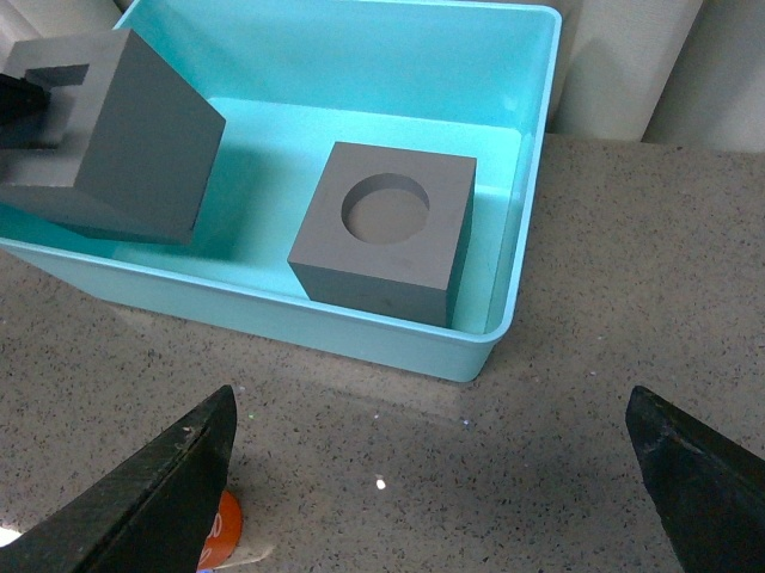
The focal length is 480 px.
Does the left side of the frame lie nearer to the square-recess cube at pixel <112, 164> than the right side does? Yes.
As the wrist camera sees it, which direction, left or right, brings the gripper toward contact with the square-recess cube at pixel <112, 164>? Left.
